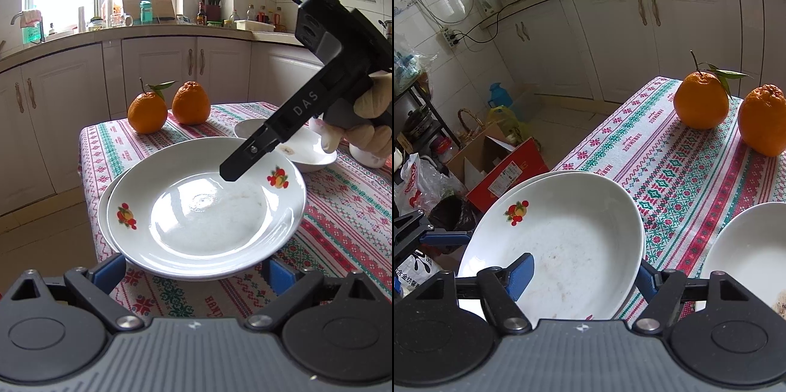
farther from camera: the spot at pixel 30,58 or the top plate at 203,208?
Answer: The spot at pixel 30,58
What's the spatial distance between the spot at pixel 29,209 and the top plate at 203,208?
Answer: Roughly 115.5 centimetres
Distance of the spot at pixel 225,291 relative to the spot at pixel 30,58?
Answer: Roughly 102.8 centimetres
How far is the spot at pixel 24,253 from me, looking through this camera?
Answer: Roughly 82.7 centimetres
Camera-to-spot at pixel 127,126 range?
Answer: Roughly 46.5 centimetres
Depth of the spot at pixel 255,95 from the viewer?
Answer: Roughly 124.1 centimetres
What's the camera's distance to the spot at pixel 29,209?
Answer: Roughly 94.5 centimetres
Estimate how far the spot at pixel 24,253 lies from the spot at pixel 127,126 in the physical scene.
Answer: Roughly 87.4 centimetres
